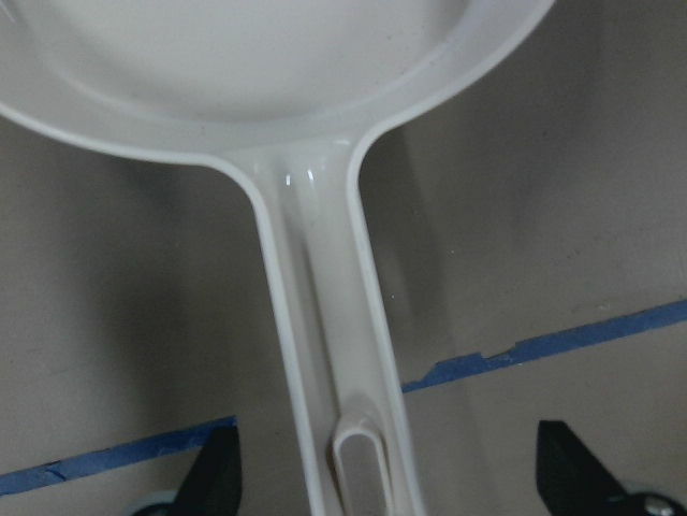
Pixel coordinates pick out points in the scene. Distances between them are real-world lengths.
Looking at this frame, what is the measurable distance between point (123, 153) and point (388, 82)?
0.336ft

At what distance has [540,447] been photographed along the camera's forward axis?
145 millimetres

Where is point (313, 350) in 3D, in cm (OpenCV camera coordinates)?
(-0.9, 2.6, 14.1)

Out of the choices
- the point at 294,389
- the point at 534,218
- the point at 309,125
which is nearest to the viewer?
the point at 294,389

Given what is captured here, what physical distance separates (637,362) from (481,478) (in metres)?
0.09

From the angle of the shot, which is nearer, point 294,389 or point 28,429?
point 294,389

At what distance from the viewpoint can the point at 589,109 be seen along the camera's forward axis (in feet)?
0.67

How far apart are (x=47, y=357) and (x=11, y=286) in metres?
0.03

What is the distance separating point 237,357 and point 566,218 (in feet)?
0.49

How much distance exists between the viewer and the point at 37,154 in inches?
7.53

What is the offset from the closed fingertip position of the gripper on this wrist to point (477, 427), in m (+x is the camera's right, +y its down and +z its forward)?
(0.046, 0.018, 0.063)

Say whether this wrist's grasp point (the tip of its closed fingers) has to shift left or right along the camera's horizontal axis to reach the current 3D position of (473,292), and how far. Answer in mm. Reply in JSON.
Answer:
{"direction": "right", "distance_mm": 42}

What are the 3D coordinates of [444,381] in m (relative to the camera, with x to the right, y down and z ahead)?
(0.043, 0.053, 0.218)

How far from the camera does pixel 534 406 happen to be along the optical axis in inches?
8.82

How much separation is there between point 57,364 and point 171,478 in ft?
0.22

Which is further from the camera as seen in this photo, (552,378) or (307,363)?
(552,378)

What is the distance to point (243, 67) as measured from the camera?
190mm

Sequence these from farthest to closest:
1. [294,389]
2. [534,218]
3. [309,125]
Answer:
[534,218] → [309,125] → [294,389]

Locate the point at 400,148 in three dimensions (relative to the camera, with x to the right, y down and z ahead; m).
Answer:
(0.022, -0.045, 0.201)

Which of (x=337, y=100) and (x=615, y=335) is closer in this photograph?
(x=337, y=100)

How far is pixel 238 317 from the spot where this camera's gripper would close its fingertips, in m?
0.08

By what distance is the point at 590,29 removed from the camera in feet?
0.65

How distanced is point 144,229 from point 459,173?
0.425ft

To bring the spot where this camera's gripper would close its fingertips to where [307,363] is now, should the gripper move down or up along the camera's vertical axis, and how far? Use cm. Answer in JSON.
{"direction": "up", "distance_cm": 2.8}

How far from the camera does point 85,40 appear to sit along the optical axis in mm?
180

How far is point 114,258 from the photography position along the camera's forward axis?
0.20 meters

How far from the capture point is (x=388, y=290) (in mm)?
210
